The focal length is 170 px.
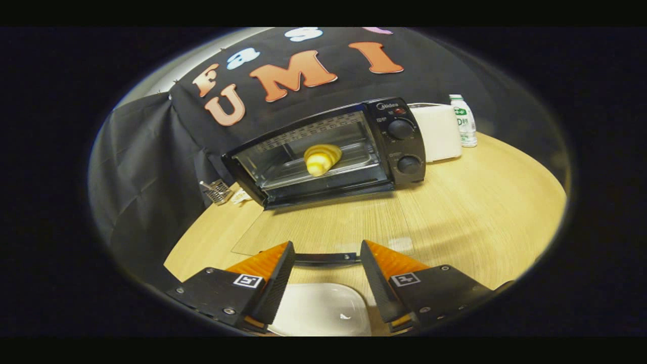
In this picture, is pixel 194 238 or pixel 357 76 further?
pixel 357 76

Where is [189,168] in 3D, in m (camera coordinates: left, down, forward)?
(0.965, -0.161, 0.847)

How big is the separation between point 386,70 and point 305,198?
0.721m

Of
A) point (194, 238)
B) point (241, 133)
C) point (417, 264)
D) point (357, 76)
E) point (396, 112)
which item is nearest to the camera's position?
point (417, 264)

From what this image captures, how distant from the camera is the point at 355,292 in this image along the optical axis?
6.18 inches

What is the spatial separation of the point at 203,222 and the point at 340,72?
94.0cm

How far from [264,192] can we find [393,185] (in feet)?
0.941

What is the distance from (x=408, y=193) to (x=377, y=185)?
64mm

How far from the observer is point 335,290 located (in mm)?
168

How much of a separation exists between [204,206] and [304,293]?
112.2cm

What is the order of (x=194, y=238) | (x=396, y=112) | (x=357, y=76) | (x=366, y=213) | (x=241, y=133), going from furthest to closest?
(x=241, y=133), (x=357, y=76), (x=194, y=238), (x=366, y=213), (x=396, y=112)

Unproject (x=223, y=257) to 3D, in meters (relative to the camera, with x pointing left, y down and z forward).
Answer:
(0.255, 0.191, 0.310)

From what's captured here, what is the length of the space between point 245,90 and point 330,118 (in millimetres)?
774

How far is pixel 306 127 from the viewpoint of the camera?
248 mm

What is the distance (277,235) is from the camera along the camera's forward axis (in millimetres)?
316

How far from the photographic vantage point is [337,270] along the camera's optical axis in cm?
20.7

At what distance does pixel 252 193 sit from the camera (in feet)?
1.189

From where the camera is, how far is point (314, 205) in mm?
355

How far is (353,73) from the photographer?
0.555 m

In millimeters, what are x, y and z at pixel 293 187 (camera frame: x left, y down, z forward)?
(73, -3, 352)

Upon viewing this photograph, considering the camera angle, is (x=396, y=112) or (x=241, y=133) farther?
(x=241, y=133)

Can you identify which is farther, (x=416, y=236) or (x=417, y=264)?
(x=416, y=236)

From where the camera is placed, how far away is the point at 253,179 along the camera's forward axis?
356mm
